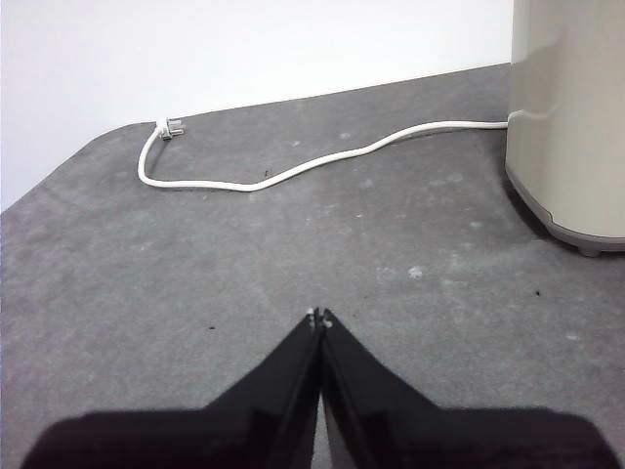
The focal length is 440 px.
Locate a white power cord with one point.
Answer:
[323,161]

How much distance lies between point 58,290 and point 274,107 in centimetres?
45.5

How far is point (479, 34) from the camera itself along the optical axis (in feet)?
2.314

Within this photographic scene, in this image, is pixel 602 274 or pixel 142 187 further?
pixel 142 187

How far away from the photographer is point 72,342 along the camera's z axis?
326mm

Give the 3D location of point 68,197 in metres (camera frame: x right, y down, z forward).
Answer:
(-0.318, -0.047, 0.565)

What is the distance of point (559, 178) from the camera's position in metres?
0.287

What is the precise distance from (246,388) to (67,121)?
0.818m

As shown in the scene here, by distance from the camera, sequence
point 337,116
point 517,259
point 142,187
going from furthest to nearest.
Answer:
point 337,116 → point 142,187 → point 517,259

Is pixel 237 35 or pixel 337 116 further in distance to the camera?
pixel 237 35

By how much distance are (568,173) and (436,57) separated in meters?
0.514

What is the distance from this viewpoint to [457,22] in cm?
69.6

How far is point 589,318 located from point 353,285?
147mm

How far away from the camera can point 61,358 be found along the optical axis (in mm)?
315

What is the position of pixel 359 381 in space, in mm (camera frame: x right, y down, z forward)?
(8, 29, 88)

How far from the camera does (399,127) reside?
0.564 metres

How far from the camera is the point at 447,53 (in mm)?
721

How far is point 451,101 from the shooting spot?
0.608 metres
